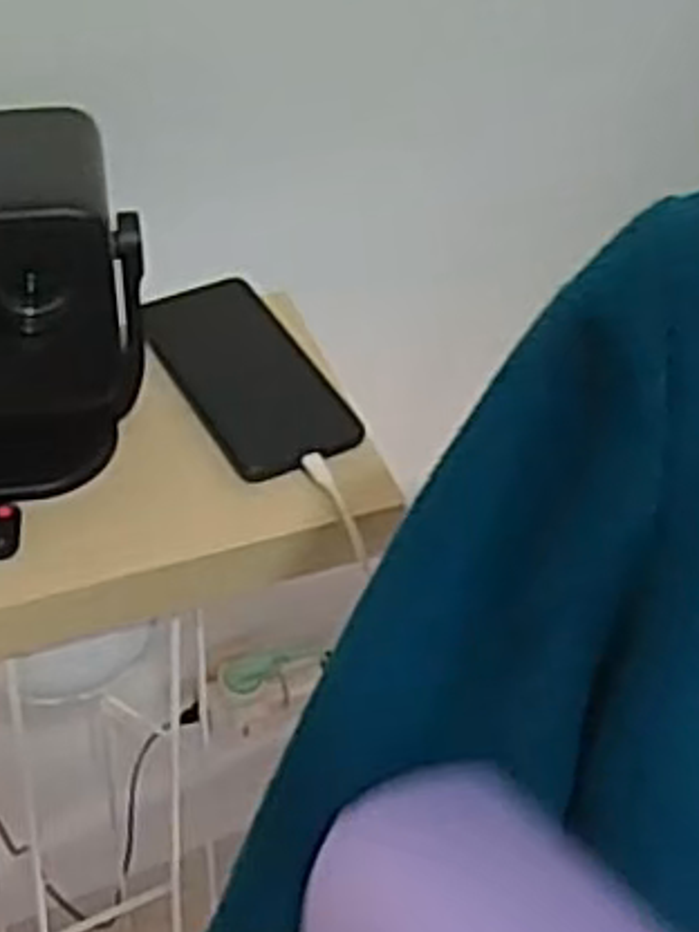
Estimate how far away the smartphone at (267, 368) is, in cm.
75.0
